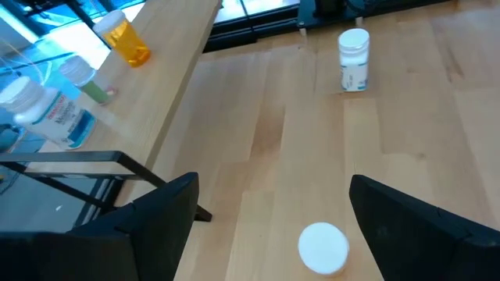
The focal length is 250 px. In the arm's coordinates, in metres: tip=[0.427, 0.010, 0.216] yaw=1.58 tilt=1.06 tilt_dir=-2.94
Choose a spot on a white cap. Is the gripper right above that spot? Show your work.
White cap: pixel (323, 243)
Spot straight below the gripper: (319, 268)
Error right in the picture ≈ 0.007 m
Error up in the picture ≈ 0.021 m
Picture right, in the arm's axes = (cos(yaw), sin(yaw)) = (cos(1.58), sin(1.58)) = (-0.009, 1.000)
Picture up, in the arm's axes = (-sin(yaw), cos(yaw)) = (-1.000, -0.009)
Move = error right × picture right + error up × picture up = 0.007 × (-0.009, 1.000) + 0.021 × (-1.000, -0.009) = (-0.021, 0.007) m
New position = tip + move = (0.427, 0.010) + (-0.021, 0.007) = (0.406, 0.017) m
Distance to move = √((-0.021)² + 0.007²) = 0.022 m
Lined up (within 0.02 m)? 0.022 ≥ 0.02, so no
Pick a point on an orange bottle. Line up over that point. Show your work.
Orange bottle: pixel (113, 27)
Spot straight below the gripper: (319, 268)
Error right in the picture ≈ -0.210 m
Error up in the picture ≈ 0.279 m
Picture right, in the arm's axes = (cos(yaw), sin(yaw)) = (cos(1.58), sin(1.58)) = (-0.009, 1.000)
Picture up, in the arm's axes = (-sin(yaw), cos(yaw)) = (-1.000, -0.009)
Move = error right × picture right + error up × picture up = -0.210 × (-0.009, 1.000) + 0.279 × (-1.000, -0.009) = (-0.277, -0.213) m
New position = tip + move = (0.427, 0.010) + (-0.277, -0.213) = (0.150, -0.203) m
Distance to move = √((-0.277)² + (-0.213)²) = 0.349 m
Lined up already (within 0.02 m)? 0.349 ≥ 0.02, so no
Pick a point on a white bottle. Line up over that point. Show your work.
White bottle: pixel (51, 116)
Spot straight below the gripper: (319, 268)
Error right in the picture ≈ -0.255 m
Error up in the picture ≈ 0.142 m
Picture right, in the arm's axes = (cos(yaw), sin(yaw)) = (cos(1.58), sin(1.58)) = (-0.009, 1.000)
Picture up, in the arm's axes = (-sin(yaw), cos(yaw)) = (-1.000, -0.009)
Move = error right × picture right + error up × picture up = -0.255 × (-0.009, 1.000) + 0.142 × (-1.000, -0.009) = (-0.140, -0.256) m
New position = tip + move = (0.427, 0.010) + (-0.140, -0.256) = (0.287, -0.246) m
Distance to move = √((-0.140)² + (-0.256)²) = 0.292 m
Lined up already (within 0.02 m)? 0.292 ≥ 0.02, so no
